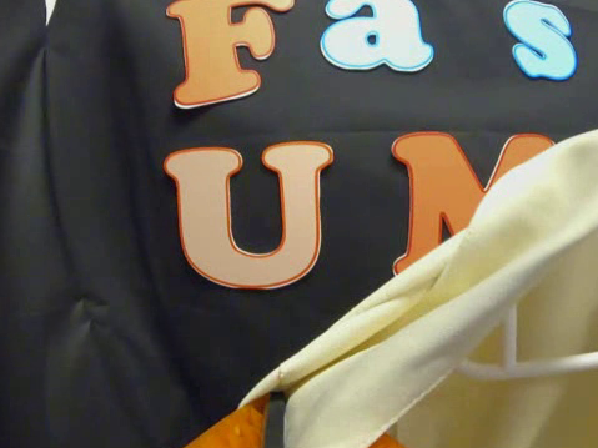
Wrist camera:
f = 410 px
From where this photo was taken, how far away is the point at x=562, y=323? (Unit: metres) Roughly is fine. Digits only. 0.14
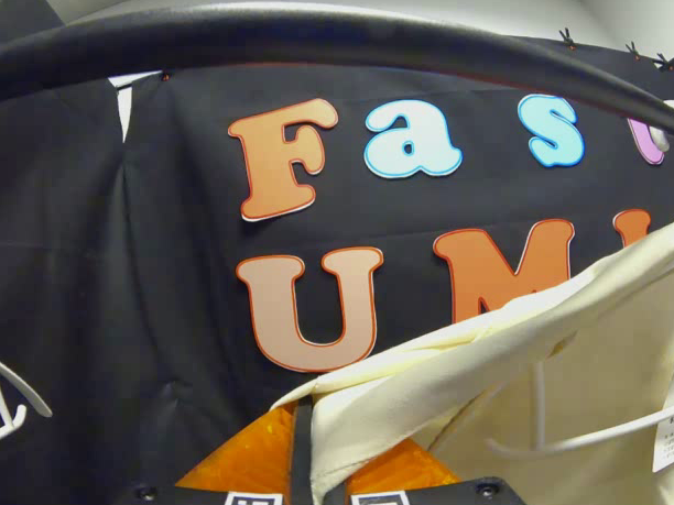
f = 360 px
From where this photo was taken, how far away is the point at x=142, y=265? (Unit: metres) Roughly is fine. Digits only. 0.87
